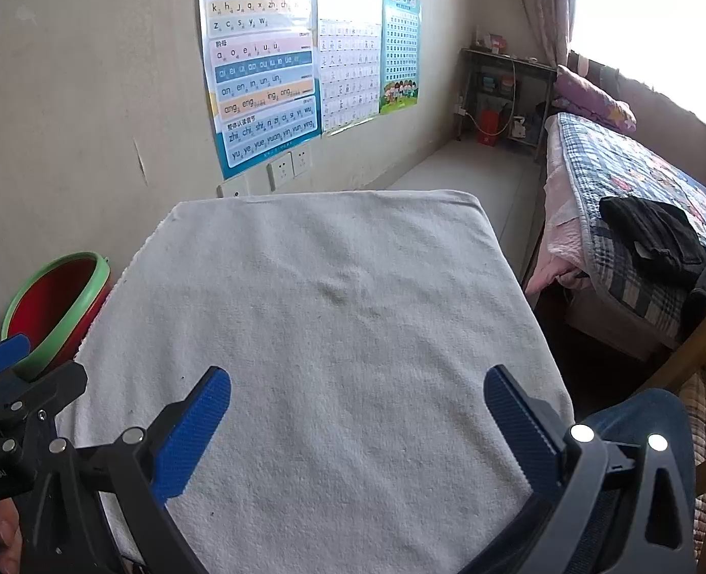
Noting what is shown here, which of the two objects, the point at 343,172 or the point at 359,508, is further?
the point at 343,172

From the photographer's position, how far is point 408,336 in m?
0.304

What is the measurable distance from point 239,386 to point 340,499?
0.134m

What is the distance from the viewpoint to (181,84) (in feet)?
1.579

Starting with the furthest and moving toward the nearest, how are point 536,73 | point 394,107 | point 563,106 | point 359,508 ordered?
point 536,73, point 563,106, point 394,107, point 359,508

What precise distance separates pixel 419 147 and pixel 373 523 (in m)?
1.794

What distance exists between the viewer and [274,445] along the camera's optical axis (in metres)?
0.226

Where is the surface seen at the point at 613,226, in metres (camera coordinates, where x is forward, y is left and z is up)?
(0.353, -0.404, 0.091)

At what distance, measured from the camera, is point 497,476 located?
7.73 inches

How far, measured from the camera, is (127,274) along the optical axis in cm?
37.0

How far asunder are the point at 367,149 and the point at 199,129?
78.5cm

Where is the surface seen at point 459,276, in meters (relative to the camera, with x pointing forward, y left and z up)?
(0.363, -0.128, 0.012)

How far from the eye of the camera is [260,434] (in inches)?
9.12

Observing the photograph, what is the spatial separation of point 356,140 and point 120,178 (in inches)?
34.79

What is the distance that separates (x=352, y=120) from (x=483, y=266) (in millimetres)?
901

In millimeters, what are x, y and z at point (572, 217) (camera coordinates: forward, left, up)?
(429, -374, 117)

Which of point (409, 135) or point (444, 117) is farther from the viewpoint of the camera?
point (444, 117)

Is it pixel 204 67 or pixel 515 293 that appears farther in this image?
pixel 204 67

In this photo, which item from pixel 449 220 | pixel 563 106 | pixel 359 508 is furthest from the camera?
pixel 563 106

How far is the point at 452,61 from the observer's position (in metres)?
1.584

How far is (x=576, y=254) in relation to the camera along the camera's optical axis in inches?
14.00

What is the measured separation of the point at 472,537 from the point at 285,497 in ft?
0.474

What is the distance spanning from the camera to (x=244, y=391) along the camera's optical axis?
260 millimetres
